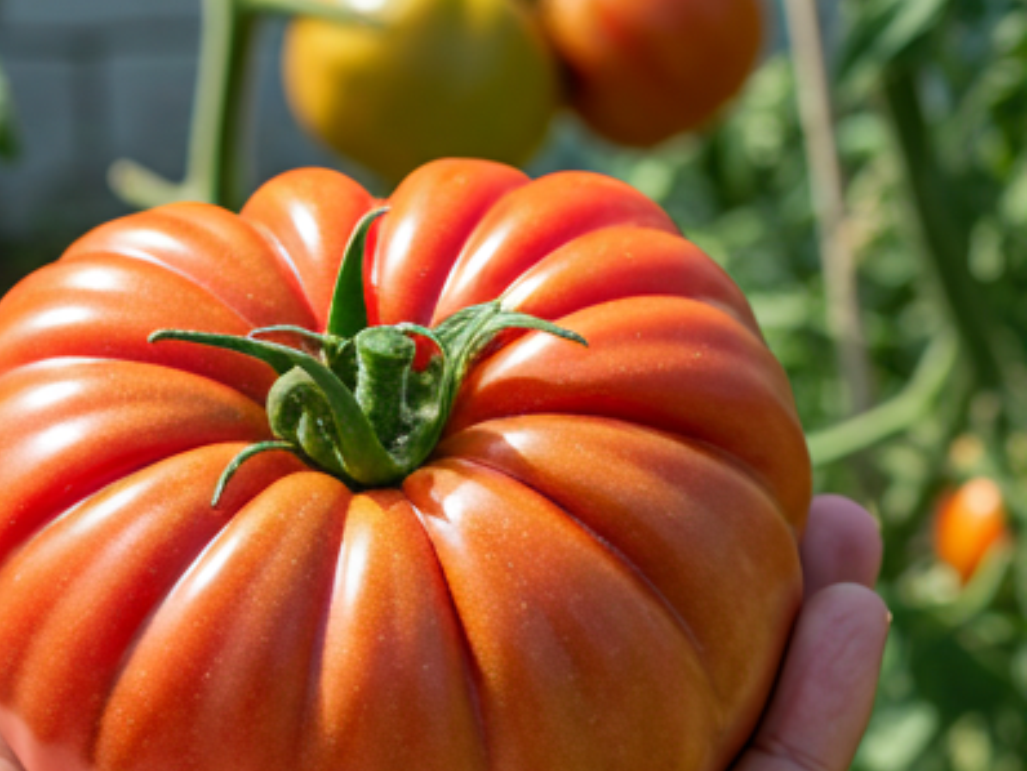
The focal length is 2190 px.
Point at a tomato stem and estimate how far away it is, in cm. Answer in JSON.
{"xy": [362, 380], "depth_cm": 33.5}
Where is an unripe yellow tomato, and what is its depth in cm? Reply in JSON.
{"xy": [419, 60], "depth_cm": 48.2}
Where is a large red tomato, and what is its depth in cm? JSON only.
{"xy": [401, 594], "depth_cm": 32.4}
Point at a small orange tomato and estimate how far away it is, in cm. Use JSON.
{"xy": [656, 21], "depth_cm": 50.6}
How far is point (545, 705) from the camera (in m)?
0.324
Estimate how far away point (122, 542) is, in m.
0.330
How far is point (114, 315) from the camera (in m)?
0.349
